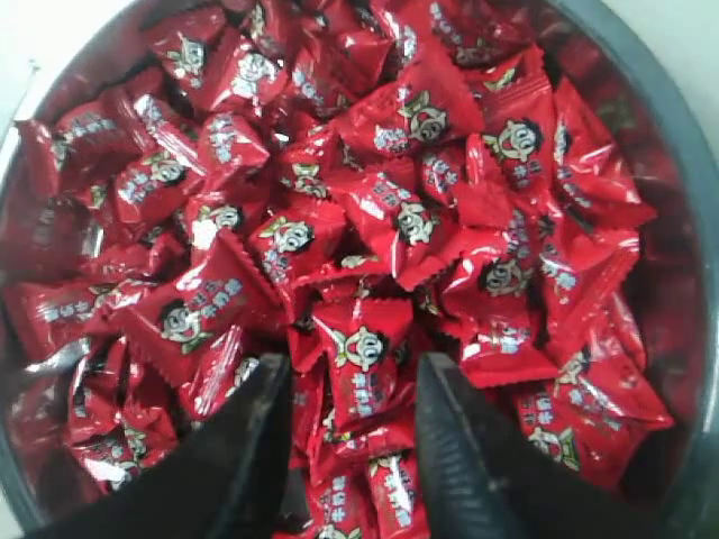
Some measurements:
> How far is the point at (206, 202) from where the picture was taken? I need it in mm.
181
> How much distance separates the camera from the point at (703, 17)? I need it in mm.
170
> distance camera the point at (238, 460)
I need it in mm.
76
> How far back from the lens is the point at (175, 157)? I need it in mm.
188
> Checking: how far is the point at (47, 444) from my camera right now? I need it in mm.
193
